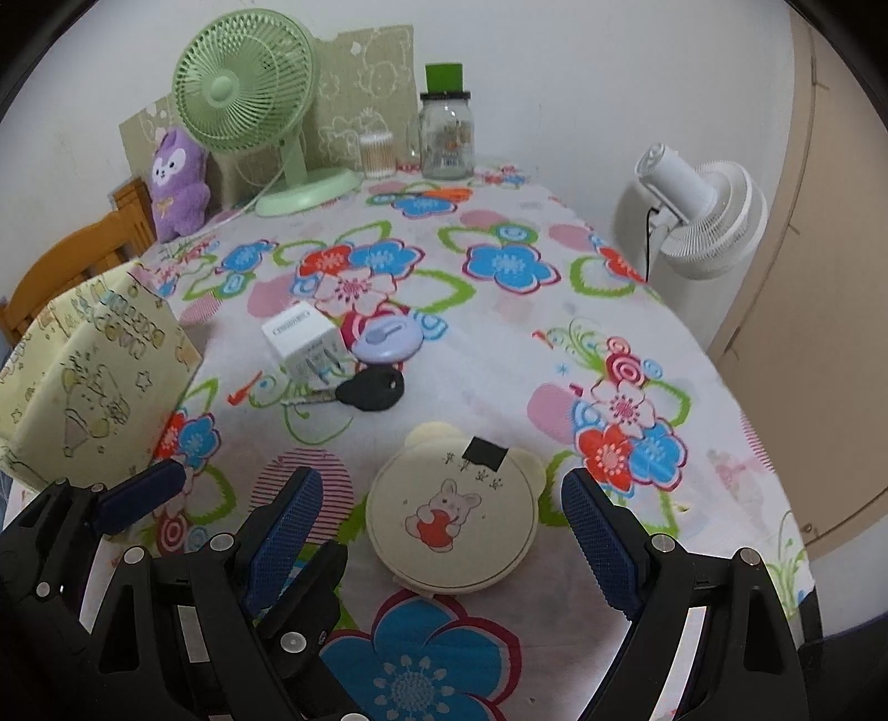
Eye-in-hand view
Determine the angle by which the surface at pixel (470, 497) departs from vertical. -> 89°
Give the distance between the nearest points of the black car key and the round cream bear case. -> 1.0 in
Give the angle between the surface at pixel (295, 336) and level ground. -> 1°
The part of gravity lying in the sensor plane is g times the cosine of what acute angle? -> 46°
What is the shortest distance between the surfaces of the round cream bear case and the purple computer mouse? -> 2.0 in
